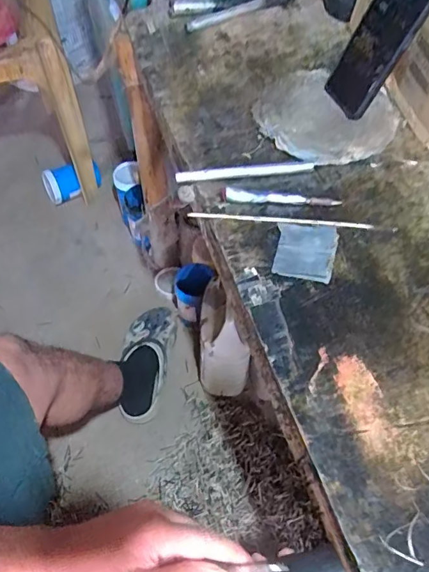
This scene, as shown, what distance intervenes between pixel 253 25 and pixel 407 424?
629mm

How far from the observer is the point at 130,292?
3.734 feet

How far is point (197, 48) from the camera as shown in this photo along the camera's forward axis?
29.14 inches

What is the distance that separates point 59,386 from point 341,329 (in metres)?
0.374

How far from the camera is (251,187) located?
58.6 centimetres

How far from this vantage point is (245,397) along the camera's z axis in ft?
3.218

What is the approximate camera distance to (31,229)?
126.2cm

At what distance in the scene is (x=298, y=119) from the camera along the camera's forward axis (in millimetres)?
649

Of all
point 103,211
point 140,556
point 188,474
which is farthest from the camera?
point 103,211

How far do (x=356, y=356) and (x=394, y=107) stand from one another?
0.378 metres

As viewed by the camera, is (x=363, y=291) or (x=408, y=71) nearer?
(x=363, y=291)

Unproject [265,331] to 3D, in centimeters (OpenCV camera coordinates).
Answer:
(4.8, 5.0, 46.0)

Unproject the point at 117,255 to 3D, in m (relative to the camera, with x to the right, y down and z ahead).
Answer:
(-0.260, -0.066, 1.213)

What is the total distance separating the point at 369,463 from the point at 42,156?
1476 mm

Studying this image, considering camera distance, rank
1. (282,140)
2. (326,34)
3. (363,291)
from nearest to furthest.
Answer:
1. (363,291)
2. (282,140)
3. (326,34)

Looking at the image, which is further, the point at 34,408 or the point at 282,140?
the point at 282,140

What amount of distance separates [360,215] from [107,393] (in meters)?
0.462

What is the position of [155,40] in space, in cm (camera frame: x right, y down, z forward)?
(-9.7, -35.1, 76.3)

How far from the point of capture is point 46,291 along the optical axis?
113.0 cm

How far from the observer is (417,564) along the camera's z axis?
33.3 centimetres

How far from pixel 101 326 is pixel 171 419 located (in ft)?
0.940

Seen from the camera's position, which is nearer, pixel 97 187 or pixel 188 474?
pixel 188 474

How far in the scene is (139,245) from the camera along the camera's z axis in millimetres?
1202
